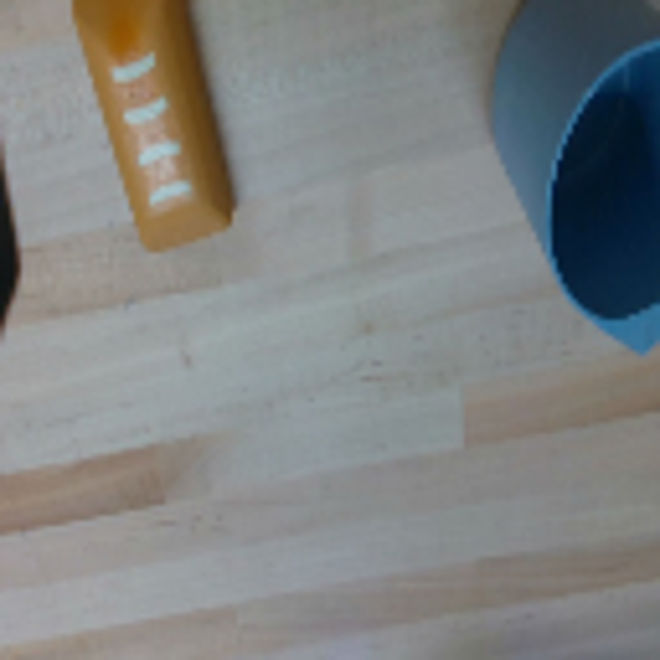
Which one is closer to the lens, the spot at (126, 342) or the spot at (466, 90), in this image? Answer in JSON.
Answer:
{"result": "spot at (466, 90)"}
How far is the spot at (415, 59) from where the picture was taken, in m? Answer in JSON.
Answer:
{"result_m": 0.318}
distance from camera to the spot at (482, 348), in m? Answer in JSON.
Answer:
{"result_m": 0.379}
Find the distance between the spot at (605, 250) and the camera. (in m) Answer in JSON.
Answer:
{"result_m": 0.294}
Is the spot at (146, 28) farther from the camera than the spot at (152, 456)? Answer in JSON.
Answer:
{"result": false}
What is the Euclidean distance between the spot at (482, 348) and the spot at (466, 90), in m? Answer in JSON.
Answer:
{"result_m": 0.115}
